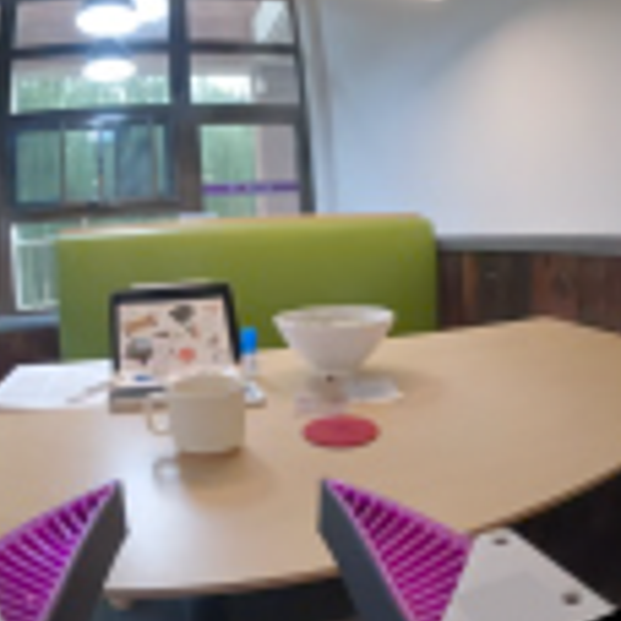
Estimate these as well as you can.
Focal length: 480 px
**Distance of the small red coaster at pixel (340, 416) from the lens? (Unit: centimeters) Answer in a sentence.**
The z-distance from the camera to the small red coaster at pixel (340, 416) is 60.9 centimeters.

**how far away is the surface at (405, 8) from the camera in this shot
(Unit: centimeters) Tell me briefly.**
The surface at (405, 8) sits 184.0 centimeters from the camera.

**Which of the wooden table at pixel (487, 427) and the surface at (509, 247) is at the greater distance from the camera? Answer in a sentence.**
In this photo, of the wooden table at pixel (487, 427) and the surface at (509, 247), the more distant one is the surface at (509, 247).

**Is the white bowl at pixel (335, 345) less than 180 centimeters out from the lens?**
yep

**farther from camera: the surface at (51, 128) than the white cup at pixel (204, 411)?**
yep

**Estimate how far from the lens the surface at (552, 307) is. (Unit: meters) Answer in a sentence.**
Looking through the camera, the surface at (552, 307) is about 1.167 meters away.

